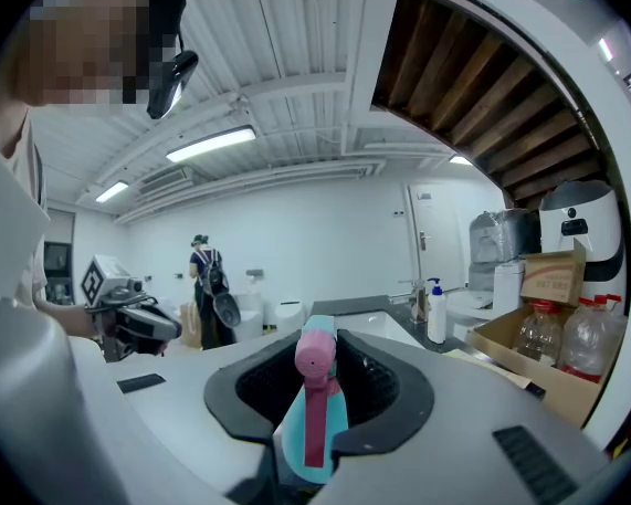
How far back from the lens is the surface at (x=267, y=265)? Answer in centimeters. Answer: Roughly 274.3 centimeters from the viewpoint.
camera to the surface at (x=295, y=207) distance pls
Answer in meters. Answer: 2.745 meters or so.
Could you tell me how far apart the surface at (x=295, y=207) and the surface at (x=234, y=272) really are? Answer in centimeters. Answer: ~155.6 centimeters
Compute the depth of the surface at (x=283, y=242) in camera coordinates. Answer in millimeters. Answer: Roughly 2738 millimeters from the viewpoint.
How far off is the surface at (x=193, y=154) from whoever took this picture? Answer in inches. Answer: Somewhere near 62.3 inches.
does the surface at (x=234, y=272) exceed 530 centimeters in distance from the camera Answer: No
